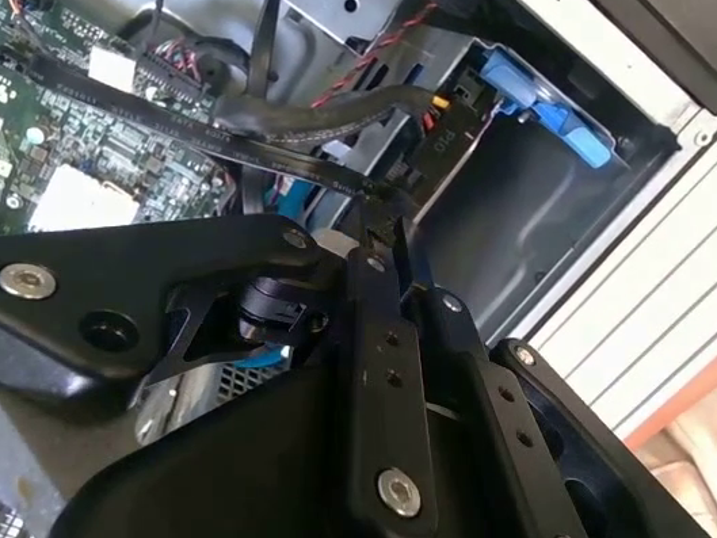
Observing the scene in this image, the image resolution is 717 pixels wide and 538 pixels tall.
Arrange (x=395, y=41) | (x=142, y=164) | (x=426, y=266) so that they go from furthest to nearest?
1. (x=142, y=164)
2. (x=395, y=41)
3. (x=426, y=266)

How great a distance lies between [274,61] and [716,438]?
66.8 centimetres

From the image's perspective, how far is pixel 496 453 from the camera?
78mm

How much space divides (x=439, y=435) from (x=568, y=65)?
115mm

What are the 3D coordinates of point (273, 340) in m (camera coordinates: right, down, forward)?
(-0.017, 0.014, 0.108)

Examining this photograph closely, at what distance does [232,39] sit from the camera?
10.27 inches

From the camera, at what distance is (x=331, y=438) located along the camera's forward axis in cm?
7.5

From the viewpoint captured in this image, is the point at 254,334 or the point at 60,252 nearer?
the point at 60,252

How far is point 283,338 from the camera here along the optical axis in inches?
4.32

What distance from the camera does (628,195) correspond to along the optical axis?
0.163m

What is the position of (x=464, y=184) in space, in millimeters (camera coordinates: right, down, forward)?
(52, -41, 262)

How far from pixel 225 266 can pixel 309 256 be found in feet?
0.066

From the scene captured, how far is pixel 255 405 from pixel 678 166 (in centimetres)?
14.4

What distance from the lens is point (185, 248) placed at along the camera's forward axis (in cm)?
9.0

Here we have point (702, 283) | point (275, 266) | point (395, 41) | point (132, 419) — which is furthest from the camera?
point (702, 283)

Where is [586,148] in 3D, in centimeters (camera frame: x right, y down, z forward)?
(6.8, -3.6, 15.8)

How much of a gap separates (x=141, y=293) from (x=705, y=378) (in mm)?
604

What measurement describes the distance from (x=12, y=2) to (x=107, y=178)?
8.9 cm

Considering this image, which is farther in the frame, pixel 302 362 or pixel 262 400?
pixel 302 362

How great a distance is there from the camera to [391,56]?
0.215m

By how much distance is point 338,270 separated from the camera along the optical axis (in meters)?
0.116

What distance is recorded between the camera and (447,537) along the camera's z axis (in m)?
0.069

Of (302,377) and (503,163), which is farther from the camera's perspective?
(503,163)
